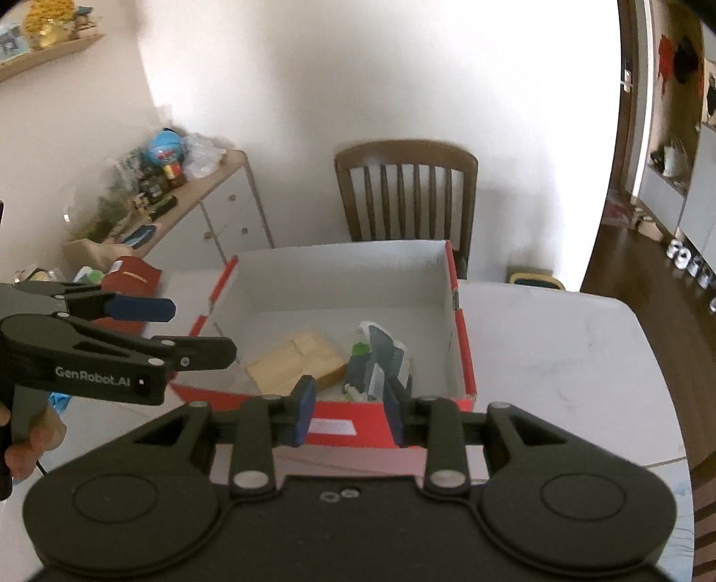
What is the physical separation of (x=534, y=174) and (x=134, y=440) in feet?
3.779

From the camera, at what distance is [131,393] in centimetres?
10.9

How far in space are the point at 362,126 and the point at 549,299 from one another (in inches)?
31.30

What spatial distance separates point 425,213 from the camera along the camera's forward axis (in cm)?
106.9

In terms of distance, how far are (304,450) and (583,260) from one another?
1.245 m

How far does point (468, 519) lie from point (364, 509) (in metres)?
0.018

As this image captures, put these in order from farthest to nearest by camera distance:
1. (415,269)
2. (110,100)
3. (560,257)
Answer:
(560,257)
(110,100)
(415,269)

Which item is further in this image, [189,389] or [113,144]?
[113,144]

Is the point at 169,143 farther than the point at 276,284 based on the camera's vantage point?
Yes

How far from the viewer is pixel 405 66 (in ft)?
2.524

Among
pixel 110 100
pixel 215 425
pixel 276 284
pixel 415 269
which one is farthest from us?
pixel 110 100

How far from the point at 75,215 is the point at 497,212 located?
4.330 ft

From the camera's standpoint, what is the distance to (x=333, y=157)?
1.032 metres

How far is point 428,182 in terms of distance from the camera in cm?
100.0

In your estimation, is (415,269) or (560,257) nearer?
(415,269)

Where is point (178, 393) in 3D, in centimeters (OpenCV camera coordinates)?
(-16.5, 8.4, 28.2)

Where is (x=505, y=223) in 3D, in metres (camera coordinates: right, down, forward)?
(0.539, -0.287, 1.054)

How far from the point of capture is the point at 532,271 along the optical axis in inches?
45.54

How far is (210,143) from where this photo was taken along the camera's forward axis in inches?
39.55

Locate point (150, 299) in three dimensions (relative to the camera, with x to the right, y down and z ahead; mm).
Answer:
(-151, -4, 218)

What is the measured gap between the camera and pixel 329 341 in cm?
42.9

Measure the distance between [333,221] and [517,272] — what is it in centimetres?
73.1

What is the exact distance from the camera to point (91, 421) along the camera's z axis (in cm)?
37.1
